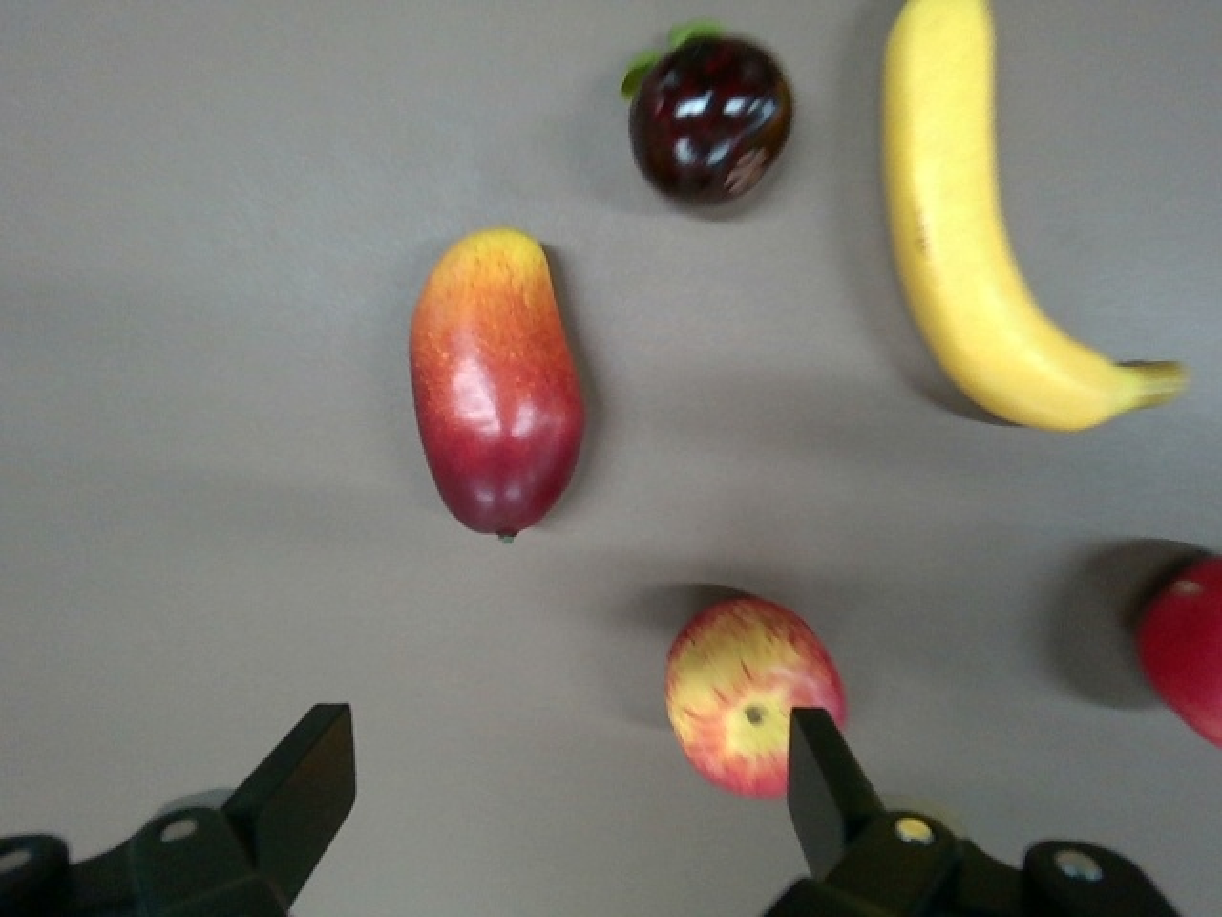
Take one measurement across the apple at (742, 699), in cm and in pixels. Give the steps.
Real span ≈ 7.1 cm
Edge pixels: (689, 762), (806, 626)
Span in the image = √((806 - 689)² + (762 - 626)²) = 179 px
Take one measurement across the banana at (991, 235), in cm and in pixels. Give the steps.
Real span ≈ 16.7 cm
Edge pixels: (888, 43), (1092, 424)
Span in the image = √((1092 - 888)² + (424 - 43)²) = 432 px
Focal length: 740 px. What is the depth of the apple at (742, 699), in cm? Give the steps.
Depth = focal length × real span / span in the image = 740 × 7.1 / 179 = 29.4 cm
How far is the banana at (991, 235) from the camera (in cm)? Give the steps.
Depth = focal length × real span / span in the image = 740 × 16.7 / 432 = 28.6 cm
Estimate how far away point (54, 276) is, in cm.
34.1
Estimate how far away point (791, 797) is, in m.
0.15
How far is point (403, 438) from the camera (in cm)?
34.2
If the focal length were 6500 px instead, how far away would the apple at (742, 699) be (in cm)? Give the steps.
Depth = focal length × real span / span in the image = 6500 × 7.1 / 179 = 257.8 cm
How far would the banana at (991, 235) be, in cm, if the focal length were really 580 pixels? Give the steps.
Depth = focal length × real span / span in the image = 580 × 16.7 / 432 = 22.4 cm
